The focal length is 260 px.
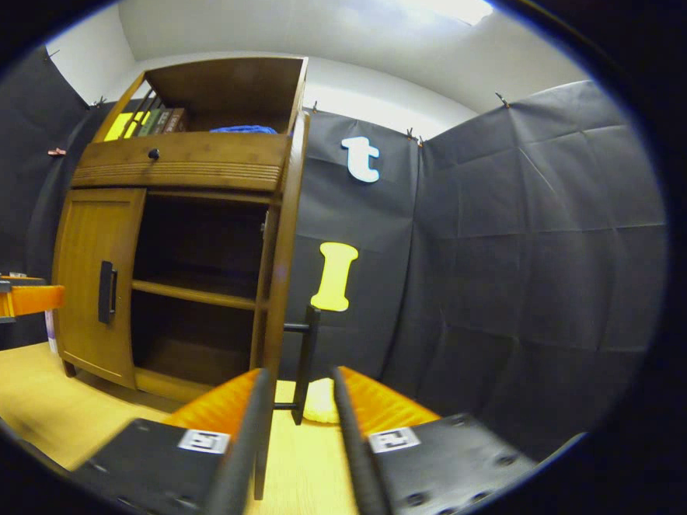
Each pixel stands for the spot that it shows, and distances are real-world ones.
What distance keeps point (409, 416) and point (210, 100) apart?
1092 mm

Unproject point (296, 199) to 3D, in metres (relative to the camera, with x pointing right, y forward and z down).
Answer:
(-0.030, 0.157, -0.044)

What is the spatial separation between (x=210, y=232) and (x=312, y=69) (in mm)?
1624

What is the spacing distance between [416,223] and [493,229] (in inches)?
16.79

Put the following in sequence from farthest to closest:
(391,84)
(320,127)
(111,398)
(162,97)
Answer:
(391,84), (320,127), (162,97), (111,398)

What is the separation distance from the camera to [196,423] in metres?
0.065

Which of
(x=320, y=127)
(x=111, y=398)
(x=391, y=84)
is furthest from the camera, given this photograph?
(x=391, y=84)

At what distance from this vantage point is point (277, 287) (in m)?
0.150

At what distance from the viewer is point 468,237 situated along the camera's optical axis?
2.780 feet

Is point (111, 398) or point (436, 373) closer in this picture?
point (111, 398)

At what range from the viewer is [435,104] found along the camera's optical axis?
62.21 inches

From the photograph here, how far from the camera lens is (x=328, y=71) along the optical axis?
1377 millimetres

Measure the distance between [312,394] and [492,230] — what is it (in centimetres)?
79.9

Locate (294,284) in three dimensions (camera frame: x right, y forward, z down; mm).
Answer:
(-200, 997, 127)

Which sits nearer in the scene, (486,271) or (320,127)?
(486,271)

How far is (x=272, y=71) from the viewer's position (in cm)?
56.6

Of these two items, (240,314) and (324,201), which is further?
(324,201)

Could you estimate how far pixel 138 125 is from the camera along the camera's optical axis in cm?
53.0

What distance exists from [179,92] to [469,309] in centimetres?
139.1

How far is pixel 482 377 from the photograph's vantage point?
640mm

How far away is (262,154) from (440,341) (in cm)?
90.5

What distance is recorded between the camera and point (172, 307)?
716 millimetres

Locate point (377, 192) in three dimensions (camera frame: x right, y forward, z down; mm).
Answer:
(163, 1100, -335)
